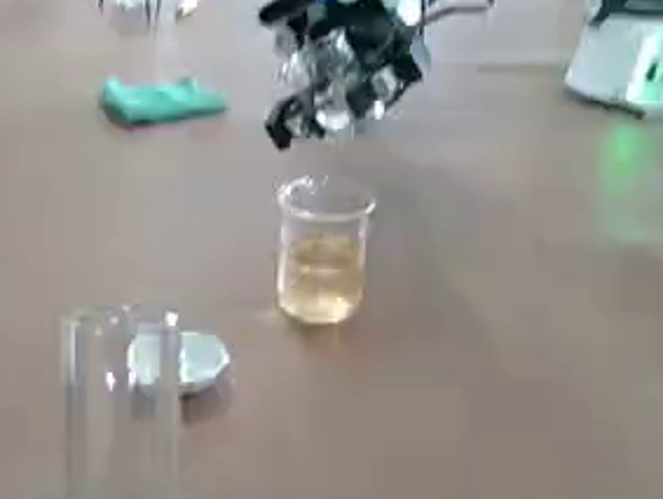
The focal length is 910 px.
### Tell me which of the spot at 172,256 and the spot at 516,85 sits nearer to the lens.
spot at 172,256

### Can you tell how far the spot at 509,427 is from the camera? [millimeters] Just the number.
645

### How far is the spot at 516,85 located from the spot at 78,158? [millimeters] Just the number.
616

